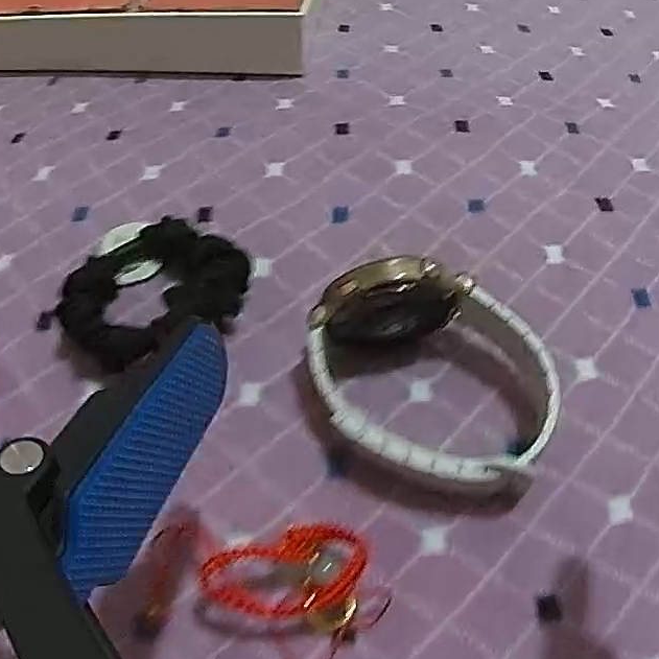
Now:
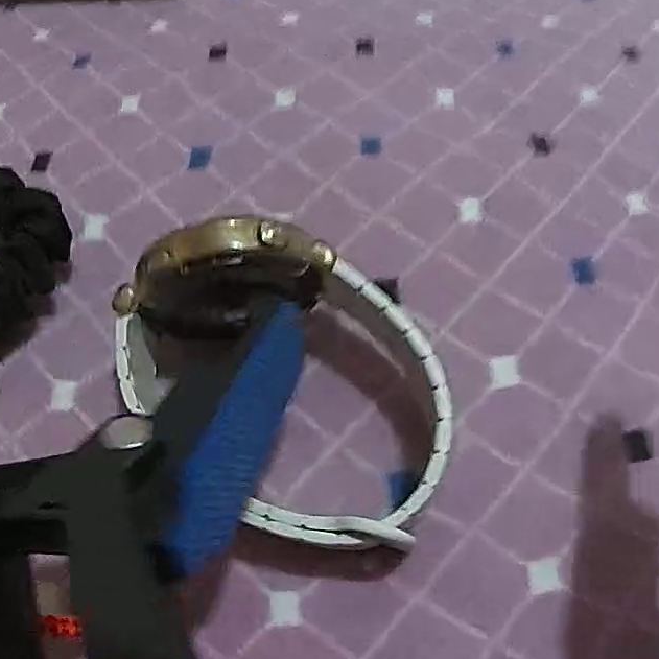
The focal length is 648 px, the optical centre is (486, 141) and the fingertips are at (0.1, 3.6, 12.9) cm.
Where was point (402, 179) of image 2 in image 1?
[502, 231]
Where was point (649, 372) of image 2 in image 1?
out of view
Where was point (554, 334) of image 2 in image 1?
[620, 343]
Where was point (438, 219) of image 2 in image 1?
[531, 261]
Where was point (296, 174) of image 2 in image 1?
[420, 227]
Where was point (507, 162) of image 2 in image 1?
[579, 218]
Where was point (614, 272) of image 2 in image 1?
out of view
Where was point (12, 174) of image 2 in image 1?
[185, 225]
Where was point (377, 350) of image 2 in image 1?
[494, 354]
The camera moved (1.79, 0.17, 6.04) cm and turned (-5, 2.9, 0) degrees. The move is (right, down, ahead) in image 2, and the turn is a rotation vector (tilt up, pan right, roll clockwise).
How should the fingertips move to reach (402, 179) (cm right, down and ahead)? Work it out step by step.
Same point in image 1: (502, 231)
Lens distortion: small
Without the rotation = (502, 231) rotated by (5, -2.9, 0) degrees = (469, 174)
Parallax in x = 469 - 402 = 67 px
Pixels from centre = 469 - 486 = -17 px
Depth = (focal length × move right - pixels from centre × move ahead) / parallax = (648 × 1.79 - (-17) × 6.04) / 67 = (1159.92 - (-102.68)) / 67 = 1262.6 / 67 = 18.8 cm
Right of the camera = (x - centre x) × depth / focal length = (402 - 486) × 18.8 / 648 = -2.4 cm
Down from the camera = (y - centre y) × depth / focal length = (179 - 141) × 18.8 / 648 = 1.1 cm
From the fingertips = (right, down, depth) - fingertips = (-2.4, 1.1, 18.8) - (0.1, 3.6, 12.9) = (-2.5, -2.5, 5.9) cm
Is that point where the fingertips would close? no
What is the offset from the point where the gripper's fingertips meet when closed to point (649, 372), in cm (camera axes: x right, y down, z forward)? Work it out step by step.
Same point in image 1: out of view, so can't triangulate
Depth ≈ 15.2 cm
Right of the camera ≈ 4.1 cm
Down from the camera ≈ 5.8 cm
From the fingertips = (right, down, depth) - fingertips = (4.1, 5.8, 15.2) - (0.1, 3.6, 12.9) = (4.0, 2.2, 2.3) cm
Is that point where the fingertips would close? no
